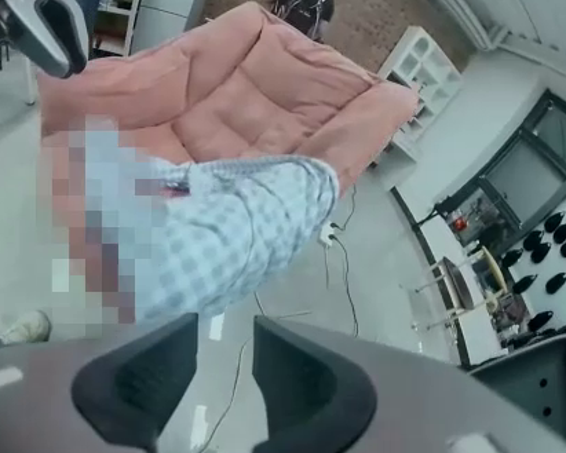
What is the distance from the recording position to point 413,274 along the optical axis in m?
1.93

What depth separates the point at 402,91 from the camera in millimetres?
427

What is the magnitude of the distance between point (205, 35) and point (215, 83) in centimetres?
15.5

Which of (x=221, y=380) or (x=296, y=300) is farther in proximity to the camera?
(x=296, y=300)

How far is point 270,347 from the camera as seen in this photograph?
94 mm

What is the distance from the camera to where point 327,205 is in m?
0.34

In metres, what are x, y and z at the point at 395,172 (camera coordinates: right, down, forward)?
(1.668, -0.747, 2.939)

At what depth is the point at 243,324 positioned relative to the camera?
2.519ft

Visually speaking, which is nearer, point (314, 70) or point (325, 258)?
point (314, 70)

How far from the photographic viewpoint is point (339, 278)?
1.26 m

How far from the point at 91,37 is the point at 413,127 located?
4.03 metres

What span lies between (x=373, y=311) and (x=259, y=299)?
80.3 centimetres

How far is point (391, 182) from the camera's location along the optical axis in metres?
2.99

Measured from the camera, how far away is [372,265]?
1.56m

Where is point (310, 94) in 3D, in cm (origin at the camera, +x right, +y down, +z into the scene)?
(8.8, -35.3, 51.2)

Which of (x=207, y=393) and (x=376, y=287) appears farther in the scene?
(x=376, y=287)

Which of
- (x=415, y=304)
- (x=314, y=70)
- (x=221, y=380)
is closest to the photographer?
(x=314, y=70)

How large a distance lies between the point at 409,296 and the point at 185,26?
122.92 inches

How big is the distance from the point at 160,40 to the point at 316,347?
2536mm

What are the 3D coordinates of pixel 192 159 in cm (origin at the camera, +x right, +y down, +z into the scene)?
(-25.6, -19.7, 53.8)

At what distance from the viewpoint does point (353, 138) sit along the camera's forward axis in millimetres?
381

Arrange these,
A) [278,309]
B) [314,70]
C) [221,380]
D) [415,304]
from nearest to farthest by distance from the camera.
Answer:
[314,70] < [221,380] < [278,309] < [415,304]

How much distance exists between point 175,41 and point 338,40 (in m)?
2.52
